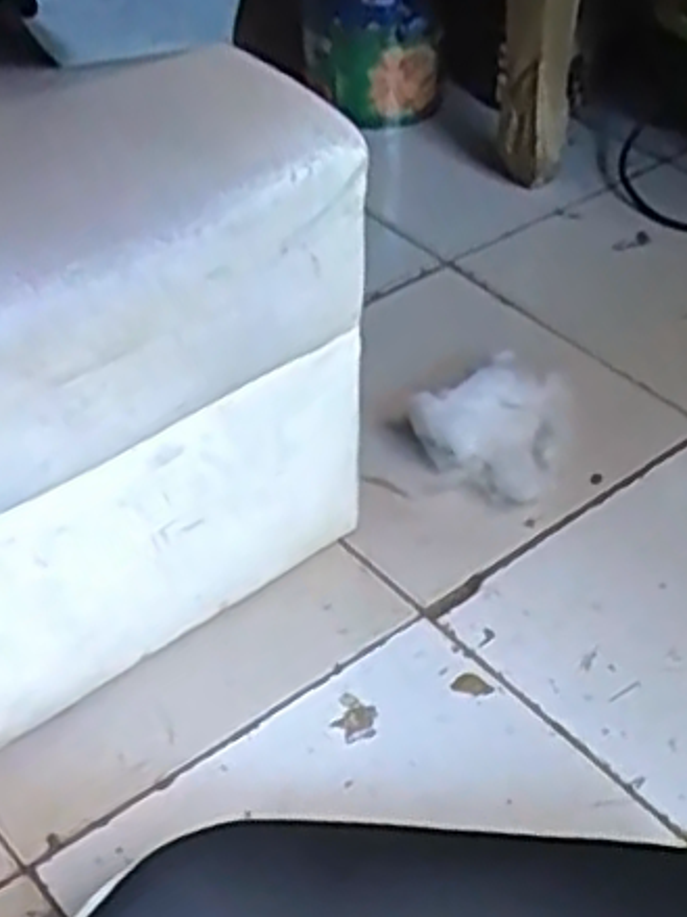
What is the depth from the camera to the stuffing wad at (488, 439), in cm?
88.4
